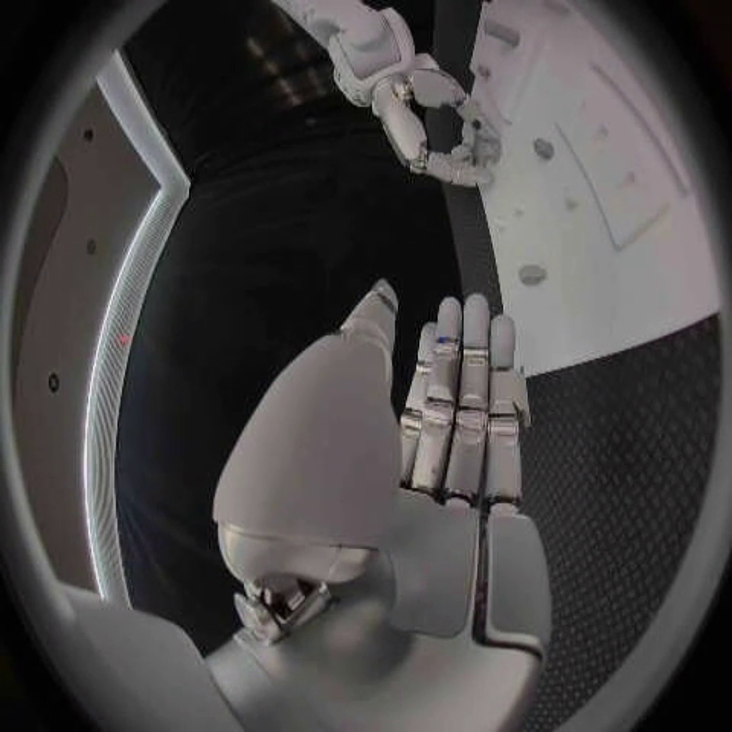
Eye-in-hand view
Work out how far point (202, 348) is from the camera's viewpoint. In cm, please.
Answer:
It's roughly 78.0 centimeters from the lens.
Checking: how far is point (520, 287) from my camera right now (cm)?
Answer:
The camera is 20.1 centimeters from point (520, 287).
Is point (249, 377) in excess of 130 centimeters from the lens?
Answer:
No
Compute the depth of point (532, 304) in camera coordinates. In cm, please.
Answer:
About 18.0 centimeters.
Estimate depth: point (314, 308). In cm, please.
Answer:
Somewhere near 74.8 centimeters.
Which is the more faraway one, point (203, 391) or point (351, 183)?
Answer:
Point (351, 183), by depth.
